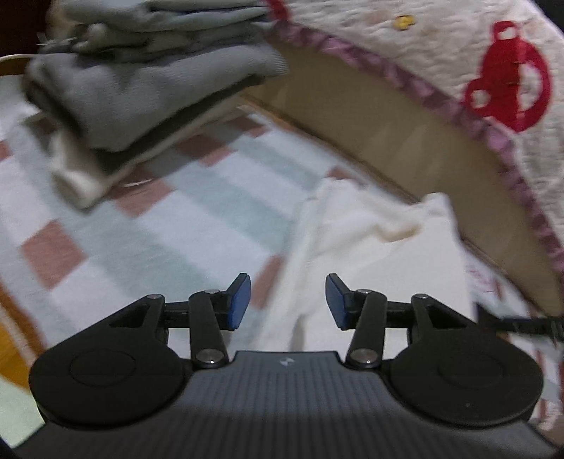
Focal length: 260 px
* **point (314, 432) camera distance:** 4 cm.
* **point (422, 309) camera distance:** 9 cm.
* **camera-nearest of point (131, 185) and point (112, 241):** Point (112, 241).
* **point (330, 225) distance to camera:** 30 cm.
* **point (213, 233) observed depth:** 28 cm.
